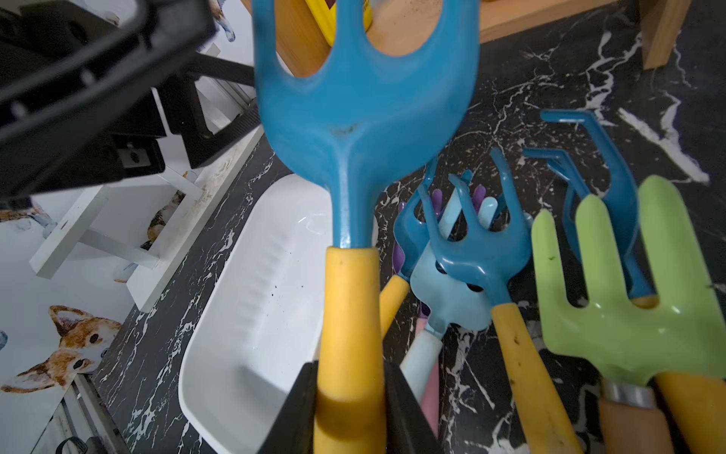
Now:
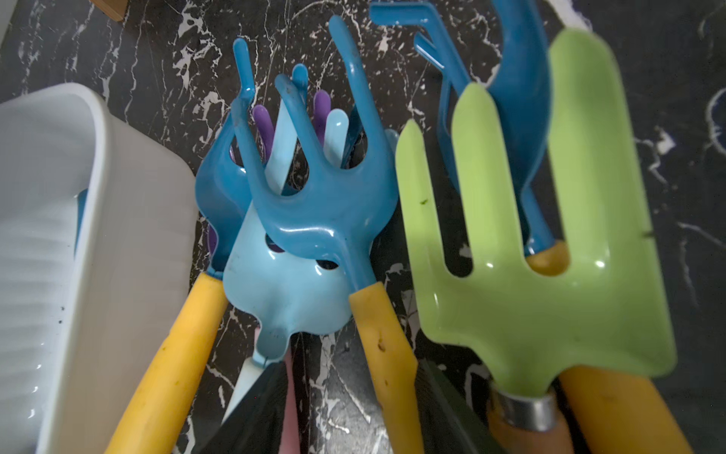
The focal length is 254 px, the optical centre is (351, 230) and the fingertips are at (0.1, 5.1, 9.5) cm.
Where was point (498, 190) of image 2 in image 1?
[608, 258]
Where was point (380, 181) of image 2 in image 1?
[518, 241]
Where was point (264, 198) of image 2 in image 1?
[437, 240]
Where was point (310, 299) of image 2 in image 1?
[461, 306]
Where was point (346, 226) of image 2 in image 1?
[491, 266]
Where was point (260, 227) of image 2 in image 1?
[433, 256]
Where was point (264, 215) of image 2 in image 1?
[435, 250]
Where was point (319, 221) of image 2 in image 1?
[472, 260]
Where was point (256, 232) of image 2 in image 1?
[430, 259]
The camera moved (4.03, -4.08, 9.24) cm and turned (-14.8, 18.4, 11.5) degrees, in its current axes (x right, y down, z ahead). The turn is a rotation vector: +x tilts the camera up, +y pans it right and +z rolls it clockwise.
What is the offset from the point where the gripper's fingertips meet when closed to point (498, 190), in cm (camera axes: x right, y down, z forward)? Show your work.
Match in image 1: (608, 258)
Lens distortion: small, but non-square pixels can throw off triangulation
Depth ≈ 8.3 cm
Right of the camera = (x - centre x) · depth / focal length = (498 - 351) · 8.3 / 254 = 4.8 cm
Down from the camera = (y - centre y) · depth / focal length = (190 - 230) · 8.3 / 254 = -1.3 cm
Offset = (right, down, depth) - fingertips = (4.8, -1.3, 8.3) - (0.1, 5.1, 9.5) = (4.7, -6.4, -1.2) cm
Would the fingertips close on that exact spot? no
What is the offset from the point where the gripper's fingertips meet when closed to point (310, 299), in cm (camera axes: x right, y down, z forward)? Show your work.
Match in image 1: (461, 306)
Lens distortion: small
Without the rotation = (461, 306) rotated by (14.8, -18.4, -11.5) degrees = (377, 222)
Shift in y = 222 - 299 = -77 px
Pixels from centre = 222 - 230 = -8 px
Depth = (focal length · move down - pixels from centre · move ahead) / shift = (254 · (-4.08) - (-8) · 9.24) / (-77) = (-1036.32 - (-73.92)) / (-77) = -962.4 / (-77) = 12.5 cm
Right of the camera ≈ -2.0 cm
Down from the camera ≈ 3.2 cm
Offset = (right, down, depth) - fingertips = (-2.0, 3.2, 12.5) - (0.1, 5.1, 9.5) = (-2.1, -1.9, 3.0) cm
Would the fingertips close on that exact spot? no
